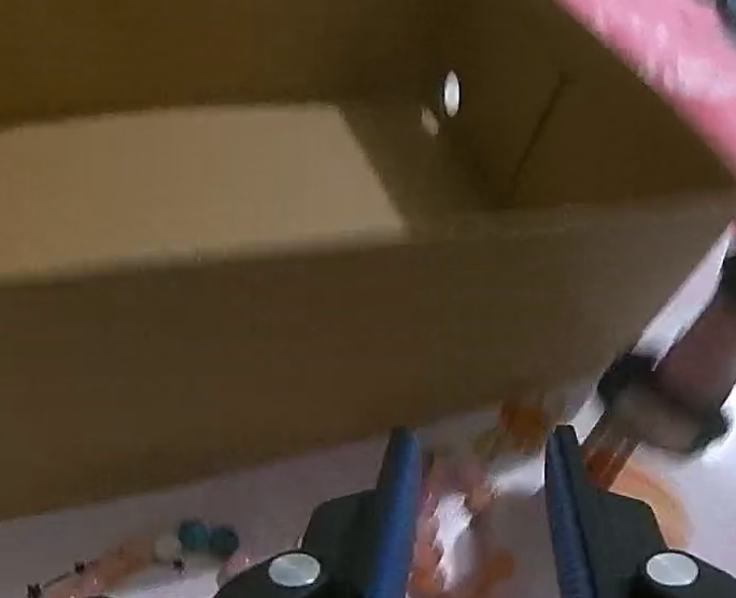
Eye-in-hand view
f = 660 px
> From where this photo was taken, how far away is the spot at pixel (418, 296) (centimeters)? Tell me briefly.
16.2 centimeters or so.
> From where this photo was taken, how far away is the spot at pixel (671, 293) (centimeters)? Tell me briefly.
23.7 centimeters or so.
> From where this photo was taken, how far away is the spot at pixel (532, 417) (centimeters)? Tell me briefly.
25.7 centimeters or so.
